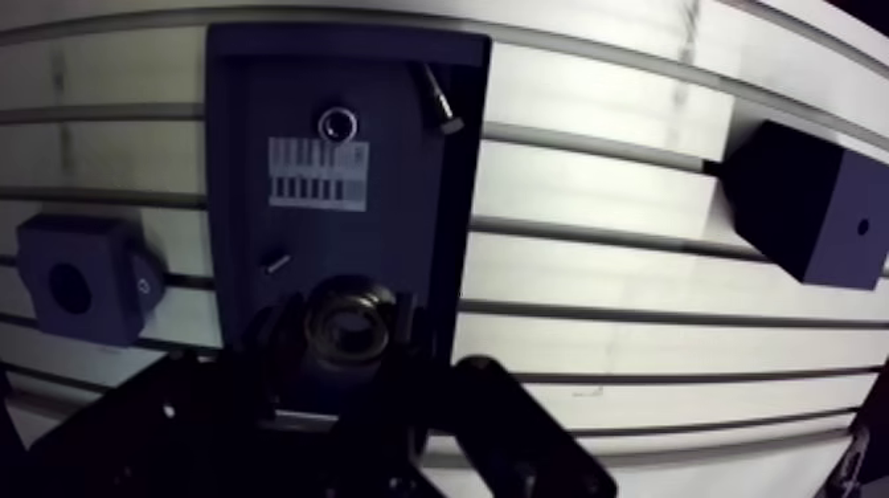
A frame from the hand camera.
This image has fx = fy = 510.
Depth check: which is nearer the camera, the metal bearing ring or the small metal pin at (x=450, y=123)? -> the metal bearing ring
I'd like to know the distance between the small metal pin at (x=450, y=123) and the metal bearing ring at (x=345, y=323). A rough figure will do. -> 10 cm
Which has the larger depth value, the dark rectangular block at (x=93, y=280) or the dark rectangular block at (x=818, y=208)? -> the dark rectangular block at (x=93, y=280)
